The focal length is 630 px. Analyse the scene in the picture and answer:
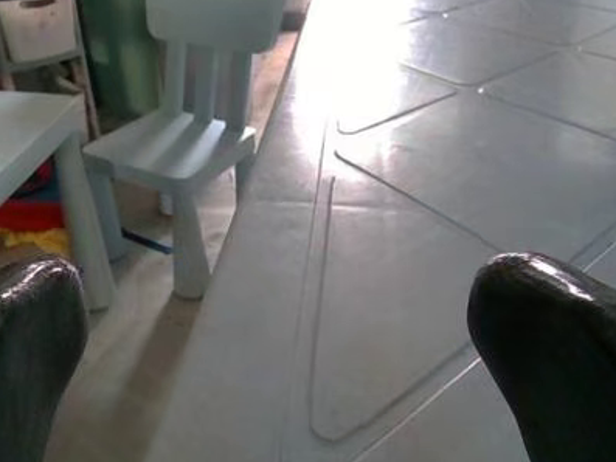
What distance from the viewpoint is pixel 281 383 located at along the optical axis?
0.529 feet

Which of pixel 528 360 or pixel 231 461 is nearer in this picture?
pixel 528 360

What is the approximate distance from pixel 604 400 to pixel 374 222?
15.5cm

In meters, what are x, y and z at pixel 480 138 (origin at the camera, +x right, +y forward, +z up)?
(0.076, 0.294, 0.041)

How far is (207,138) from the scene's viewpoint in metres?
1.330

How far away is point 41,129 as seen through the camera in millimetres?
964

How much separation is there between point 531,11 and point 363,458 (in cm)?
45.3

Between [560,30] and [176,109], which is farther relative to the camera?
[176,109]

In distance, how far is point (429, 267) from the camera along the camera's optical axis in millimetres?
208

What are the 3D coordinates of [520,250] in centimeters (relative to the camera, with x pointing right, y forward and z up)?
(6.9, 21.6, -0.6)

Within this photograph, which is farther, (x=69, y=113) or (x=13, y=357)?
(x=69, y=113)

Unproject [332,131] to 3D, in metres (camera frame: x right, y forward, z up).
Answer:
(0.011, 0.295, 0.046)

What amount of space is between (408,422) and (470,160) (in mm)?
150

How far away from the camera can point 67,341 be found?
9.4cm

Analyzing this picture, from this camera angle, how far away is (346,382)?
16.2cm

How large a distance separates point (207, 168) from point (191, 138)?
12.8cm

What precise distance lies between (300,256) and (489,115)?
0.156m

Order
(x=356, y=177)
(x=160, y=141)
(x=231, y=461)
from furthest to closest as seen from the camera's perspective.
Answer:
(x=160, y=141)
(x=356, y=177)
(x=231, y=461)

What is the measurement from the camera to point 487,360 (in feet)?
0.339

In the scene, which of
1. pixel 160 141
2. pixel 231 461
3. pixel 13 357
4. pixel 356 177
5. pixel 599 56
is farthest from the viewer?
pixel 160 141

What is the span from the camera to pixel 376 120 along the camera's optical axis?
1.011 ft

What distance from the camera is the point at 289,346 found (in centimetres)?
17.3

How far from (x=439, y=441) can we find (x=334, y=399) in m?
0.026
